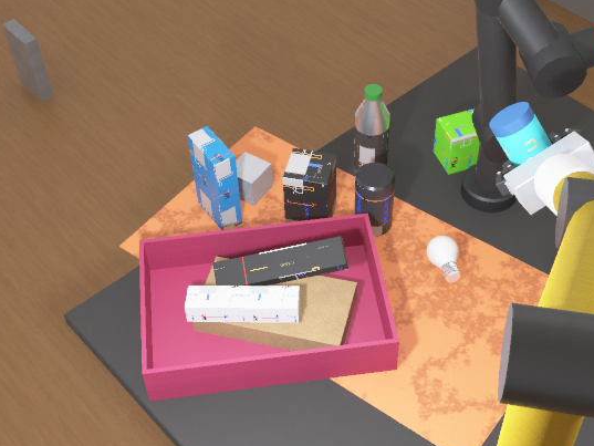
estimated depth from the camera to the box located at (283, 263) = 1.5 m.
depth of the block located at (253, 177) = 1.6 m.
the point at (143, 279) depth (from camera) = 1.5 m.
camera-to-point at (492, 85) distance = 1.5 m.
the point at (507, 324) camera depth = 0.7 m.
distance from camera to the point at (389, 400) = 1.4 m.
